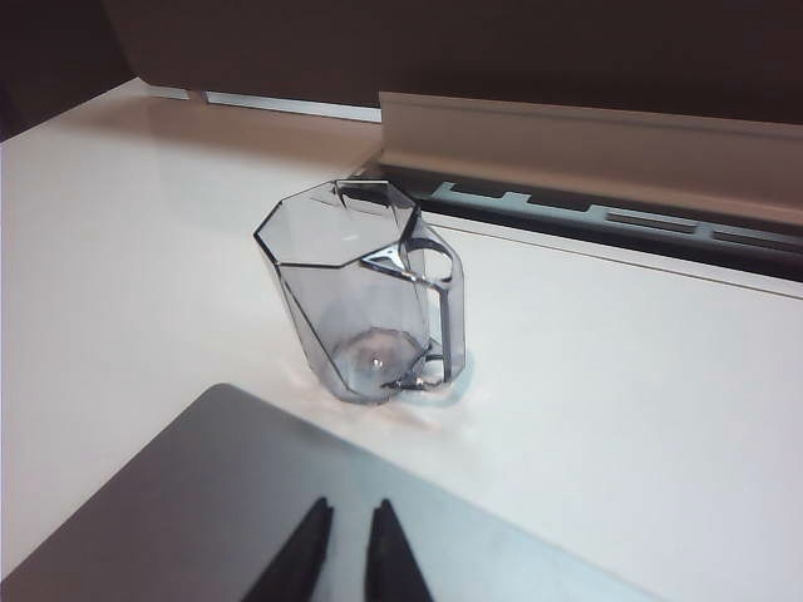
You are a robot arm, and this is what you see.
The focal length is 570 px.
Which direction, right or left, do you sweep the laptop lid @ (252,501) to get it farther from the gripper, as the camera sees it?
Left.
After rotating the image 180 degrees, would the laptop lid @ (252,501) be shown lower than the cup @ (364,294)?
No.
